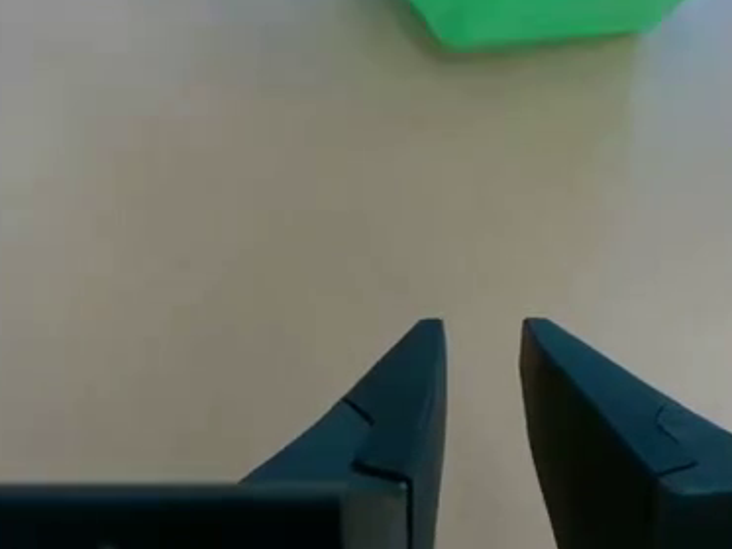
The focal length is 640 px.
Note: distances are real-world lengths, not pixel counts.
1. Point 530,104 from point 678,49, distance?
Approximately 9.8 centimetres
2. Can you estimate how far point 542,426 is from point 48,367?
Approximately 12.3 centimetres
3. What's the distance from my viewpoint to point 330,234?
Approximately 19.6 centimetres
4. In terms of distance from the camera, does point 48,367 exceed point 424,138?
No
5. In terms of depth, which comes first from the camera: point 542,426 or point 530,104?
Point 542,426
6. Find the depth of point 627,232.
Approximately 21.6 centimetres
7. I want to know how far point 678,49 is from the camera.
Approximately 28.1 centimetres
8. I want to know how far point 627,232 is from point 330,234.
Approximately 10.4 centimetres
